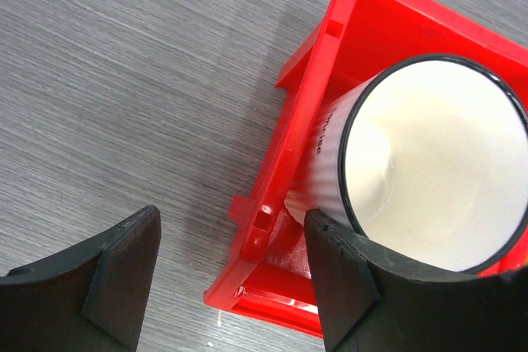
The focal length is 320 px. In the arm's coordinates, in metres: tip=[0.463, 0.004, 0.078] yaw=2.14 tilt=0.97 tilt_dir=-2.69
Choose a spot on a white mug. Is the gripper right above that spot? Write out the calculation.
White mug: at (419, 168)
Going straight down, the gripper lands at: (217, 213)
Error right in the picture ~ 0.108 m
Error up in the picture ~ 0.026 m
Picture right, in the arm's axes = (cos(yaw), sin(yaw)) = (cos(2.14), sin(2.14)) = (-0.539, 0.842)
Picture up, in the arm's axes = (-sin(yaw), cos(yaw)) = (-0.842, -0.539)
Move = error right * picture right + error up * picture up = 0.108 * (-0.539, 0.842) + 0.026 * (-0.842, -0.539) = (-0.080, 0.077) m
New position = tip + move = (0.463, 0.004) + (-0.080, 0.077) = (0.383, 0.081) m
Length of the move = sqrt((-0.080)**2 + 0.077**2) = 0.111 m
Lined up (within 0.02 m)? 0.111 >= 0.02, so no
